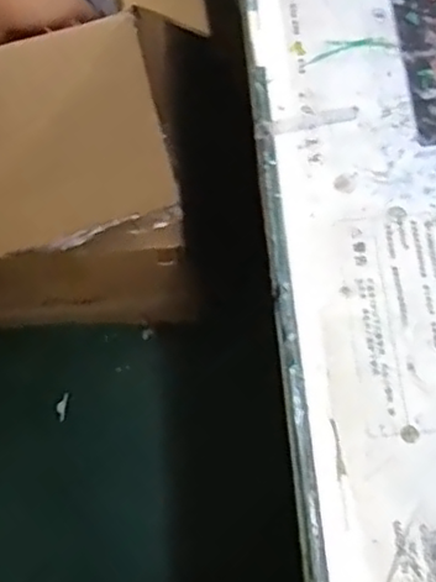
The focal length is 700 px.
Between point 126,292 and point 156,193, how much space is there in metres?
0.399

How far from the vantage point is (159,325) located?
1.203 meters

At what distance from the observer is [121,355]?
1202mm

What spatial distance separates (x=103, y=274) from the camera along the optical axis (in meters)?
0.952

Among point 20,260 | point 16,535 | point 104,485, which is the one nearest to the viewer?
point 20,260

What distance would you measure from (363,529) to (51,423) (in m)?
0.856

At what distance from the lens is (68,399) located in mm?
1181

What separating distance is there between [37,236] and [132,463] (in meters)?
0.634

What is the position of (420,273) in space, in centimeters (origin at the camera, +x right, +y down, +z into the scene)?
(12.5, -1.1, 42.5)

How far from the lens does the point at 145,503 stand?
3.868 feet

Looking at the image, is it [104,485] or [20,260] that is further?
[104,485]

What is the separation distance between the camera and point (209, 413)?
1.200 metres

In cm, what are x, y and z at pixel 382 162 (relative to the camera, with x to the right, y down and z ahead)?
(10.8, -8.4, 44.8)

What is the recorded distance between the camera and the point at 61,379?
3.855ft

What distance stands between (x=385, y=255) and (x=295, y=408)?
0.109 m

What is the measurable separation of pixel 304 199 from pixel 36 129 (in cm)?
26.5

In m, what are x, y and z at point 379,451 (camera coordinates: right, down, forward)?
(0.091, 0.089, 0.398)

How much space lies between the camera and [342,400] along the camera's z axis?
1.335 ft

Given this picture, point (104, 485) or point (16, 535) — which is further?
point (104, 485)

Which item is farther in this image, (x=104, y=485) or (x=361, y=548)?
(x=104, y=485)

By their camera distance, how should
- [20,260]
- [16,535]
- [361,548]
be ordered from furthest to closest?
1. [16,535]
2. [20,260]
3. [361,548]

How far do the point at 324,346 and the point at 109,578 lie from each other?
806 mm

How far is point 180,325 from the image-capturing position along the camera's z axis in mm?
1201
